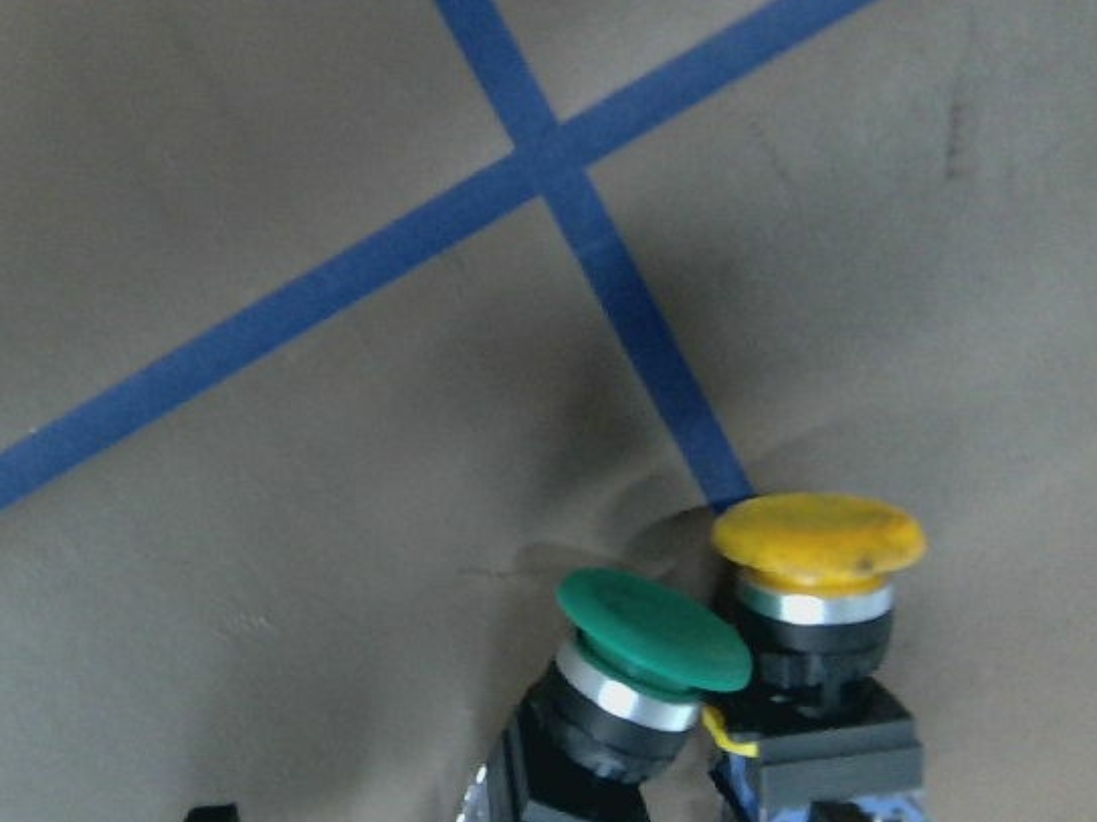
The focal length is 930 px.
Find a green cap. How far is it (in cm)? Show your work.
Position in the image: (647, 637)
Opposite edges: (557, 597), (749, 679)
Size in the image = sqrt((749 - 557)^2 + (679 - 597)^2) = 209 px
True size: about 3.7 cm
Distance = focal length * true size / size in the image = 930 * 3.7 / 209 = 16.5 cm
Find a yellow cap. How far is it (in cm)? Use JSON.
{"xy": [801, 542], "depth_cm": 17.1}
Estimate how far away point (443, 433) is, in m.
0.194
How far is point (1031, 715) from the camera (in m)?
0.213
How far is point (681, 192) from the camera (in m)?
0.188
